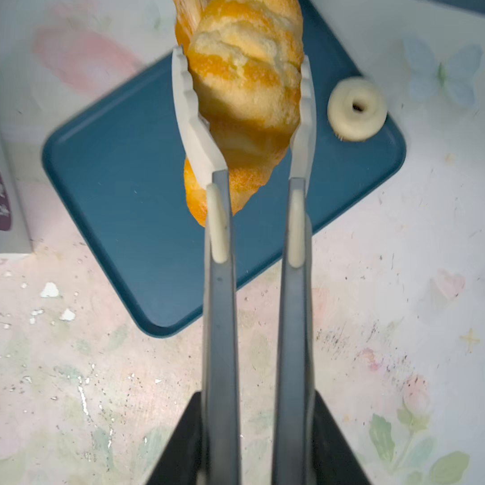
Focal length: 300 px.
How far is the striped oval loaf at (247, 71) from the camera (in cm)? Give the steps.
Real size ≈ 5.6 cm
Edges: (193, 87), (304, 55)
Size in pixels = √((304 − 193)² + (87 − 55)²) = 116 px
Distance from the camera = focal length × real size ÷ size in pixels = 300 × 5.6 ÷ 116 = 14.5 cm
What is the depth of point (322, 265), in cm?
37.0
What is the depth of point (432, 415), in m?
0.360
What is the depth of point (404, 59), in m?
0.395
